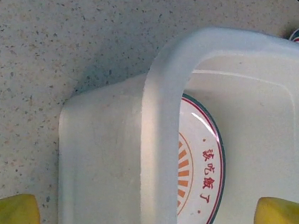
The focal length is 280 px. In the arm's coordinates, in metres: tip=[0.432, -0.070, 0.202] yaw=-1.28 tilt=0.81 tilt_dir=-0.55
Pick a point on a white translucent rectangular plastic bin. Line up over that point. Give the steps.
White translucent rectangular plastic bin: pixel (160, 118)
Spot straight below the gripper: (13, 153)
Error right in the image ~ 0.018 m
Error up in the image ~ 0.031 m
Image right, in the arm's axes = (cos(yaw), sin(yaw)) = (cos(-1.28), sin(-1.28)) = (0.287, -0.958)
Image up, in the arm's axes = (-sin(yaw), cos(yaw)) = (0.958, 0.287)
Move = error right * image right + error up * image up = 0.018 * (0.287, -0.958) + 0.031 * (0.958, 0.287) = (0.035, -0.008) m
Target = tip + move = (0.432, -0.070) + (0.035, -0.008) = (0.467, -0.078) m
Length of the move = sqrt(0.035**2 + (-0.008)**2) = 0.036 m
Lined up before the move (within 0.02 m)? 0.036 >= 0.02, so no
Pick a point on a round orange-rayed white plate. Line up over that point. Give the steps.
Round orange-rayed white plate: pixel (202, 174)
Spot straight below the gripper: (13, 153)
Error right in the image ~ 0.195 m
Error up in the image ~ -0.033 m
Image right, in the arm's axes = (cos(yaw), sin(yaw)) = (cos(-1.28), sin(-1.28)) = (0.287, -0.958)
Image up, in the arm's axes = (-sin(yaw), cos(yaw)) = (0.958, 0.287)
Move = error right * image right + error up * image up = 0.195 * (0.287, -0.958) + (-0.033) * (0.958, 0.287) = (0.024, -0.196) m
Target = tip + move = (0.432, -0.070) + (0.024, -0.196) = (0.456, -0.266) m
Length of the move = sqrt(0.024**2 + (-0.196)**2) = 0.197 m
Lined up before the move (within 0.02 m)? 0.197 >= 0.02, so no
